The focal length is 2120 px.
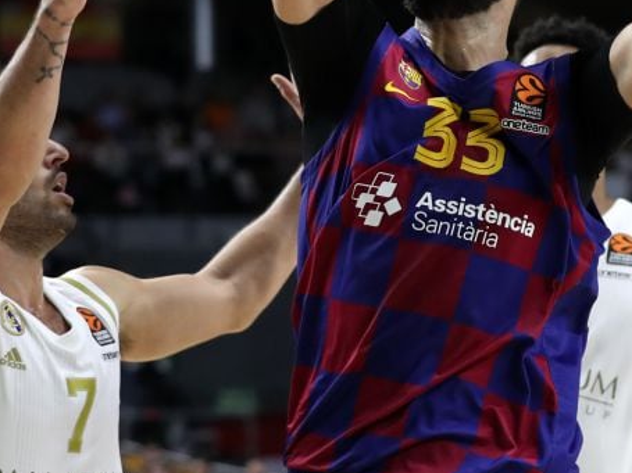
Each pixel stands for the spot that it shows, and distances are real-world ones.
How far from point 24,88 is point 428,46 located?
0.91 meters

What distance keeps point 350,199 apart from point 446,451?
54cm

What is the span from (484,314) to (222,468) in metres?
14.4

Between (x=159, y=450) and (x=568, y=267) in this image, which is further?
(x=159, y=450)

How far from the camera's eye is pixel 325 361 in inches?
167

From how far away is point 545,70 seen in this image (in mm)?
4411

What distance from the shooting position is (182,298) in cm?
515

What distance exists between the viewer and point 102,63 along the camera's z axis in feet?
100

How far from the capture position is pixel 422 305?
4.17 metres

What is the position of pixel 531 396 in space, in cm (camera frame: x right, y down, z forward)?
(42, 31, 421)

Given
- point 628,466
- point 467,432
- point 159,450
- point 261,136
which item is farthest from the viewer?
point 261,136

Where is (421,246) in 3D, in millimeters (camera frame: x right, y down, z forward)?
(208, 19, 4189)

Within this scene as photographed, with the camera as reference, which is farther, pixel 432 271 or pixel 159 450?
pixel 159 450

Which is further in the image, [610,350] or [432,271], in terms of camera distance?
[610,350]

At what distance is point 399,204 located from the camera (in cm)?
422

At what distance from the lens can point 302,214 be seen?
4425 millimetres

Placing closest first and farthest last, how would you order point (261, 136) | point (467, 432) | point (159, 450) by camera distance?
1. point (467, 432)
2. point (159, 450)
3. point (261, 136)

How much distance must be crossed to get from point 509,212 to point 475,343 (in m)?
0.27

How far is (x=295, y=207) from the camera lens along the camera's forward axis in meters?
5.51

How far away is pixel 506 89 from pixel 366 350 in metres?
0.62

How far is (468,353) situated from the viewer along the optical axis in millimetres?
4157

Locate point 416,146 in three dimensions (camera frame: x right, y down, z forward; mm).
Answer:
(201, -181, 4262)

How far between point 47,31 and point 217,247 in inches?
787
